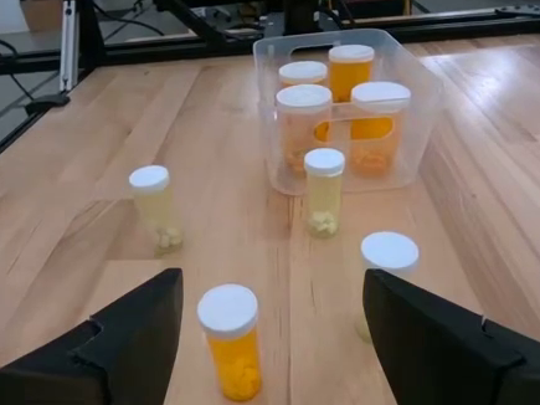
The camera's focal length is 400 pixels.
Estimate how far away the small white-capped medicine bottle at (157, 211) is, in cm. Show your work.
Actual size ≈ 6.2 cm
Edge pixels: (146, 167), (167, 251)
Apparent size = √((167 - 146)² + (251 - 167)²) = 87 px
Depth = focal length · actual size / apparent size = 400 · 6.2 / 87 = 28.5 cm
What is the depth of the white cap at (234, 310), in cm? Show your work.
Actual size ≈ 2.4 cm
Edge pixels: (199, 316), (257, 307)
Apparent size = √((257 - 199)² + (316 - 307)²) = 59 px
Depth = focal length · actual size / apparent size = 400 · 2.4 / 59 = 16.3 cm
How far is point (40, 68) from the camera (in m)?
0.699
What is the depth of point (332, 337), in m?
0.218
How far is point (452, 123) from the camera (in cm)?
40.9
